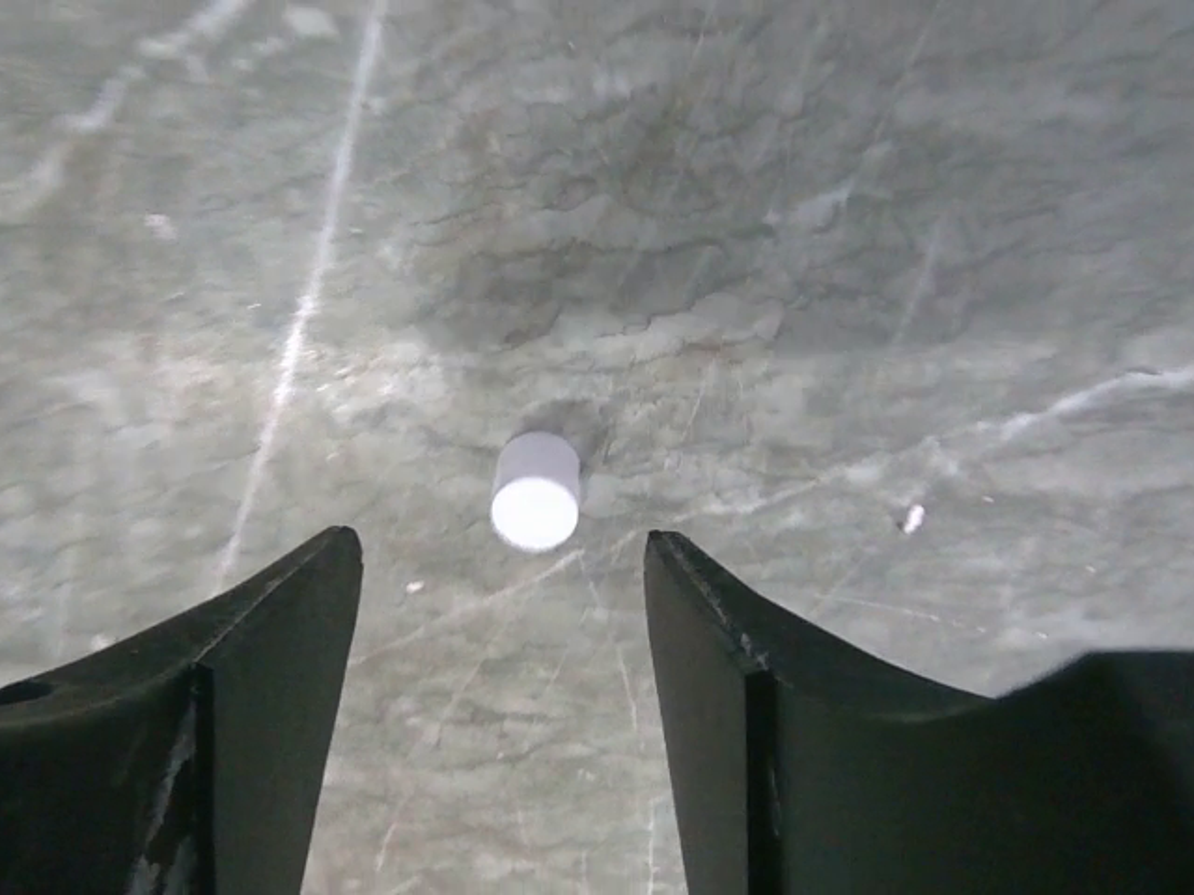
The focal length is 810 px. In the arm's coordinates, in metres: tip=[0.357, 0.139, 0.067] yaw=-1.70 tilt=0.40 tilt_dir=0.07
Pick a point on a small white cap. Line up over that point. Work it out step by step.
Small white cap: pixel (536, 493)
Where the gripper would land: (524, 443)
Error right in the picture ≈ 0.003 m
Error up in the picture ≈ -0.008 m
Picture right, in the arm's axes = (cos(yaw), sin(yaw)) = (cos(-1.70), sin(-1.70)) = (-0.129, -0.992)
Picture up, in the arm's axes = (-sin(yaw), cos(yaw)) = (0.992, -0.129)
Move = error right × picture right + error up × picture up = 0.003 × (-0.129, -0.992) + (-0.008) × (0.992, -0.129) = (-0.008, -0.002) m
New position = tip + move = (0.357, 0.139) + (-0.008, -0.002) = (0.349, 0.137) m
Length of the move = √((-0.008)² + (-0.002)²) = 0.008 m
Already lined up (within 0.02 m)? 0.008 < 0.02, so yes
